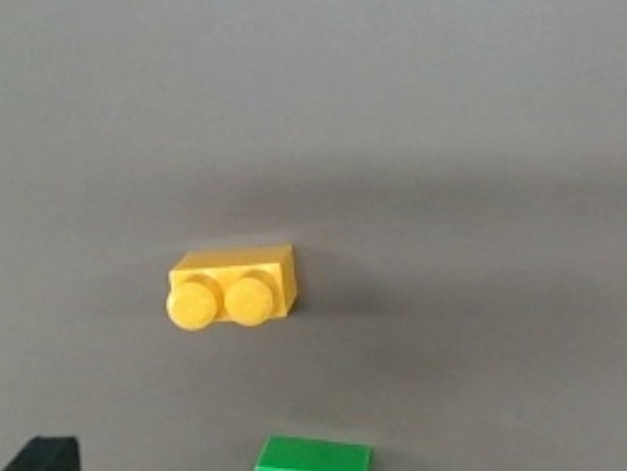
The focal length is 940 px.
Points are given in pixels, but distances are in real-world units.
The Euclidean distance from the spot at pixel column 131, row 327 to the spot at pixel column 95, row 141 measures 11 centimetres.
The distance between the lens and the spot at pixel column 59, row 315 is 59 centimetres.
From the look of it, the spot at pixel column 314, row 138 is 54 centimetres from the camera.
The real-world distance between the spot at pixel column 59, row 315 and the spot at pixel column 314, row 138 is approximately 19 centimetres.
distance from the spot at pixel column 608, row 324 to the spot at pixel column 353, row 189 is roughly 17 centimetres
Looking through the camera, the spot at pixel column 353, row 189 is about 54 centimetres away.
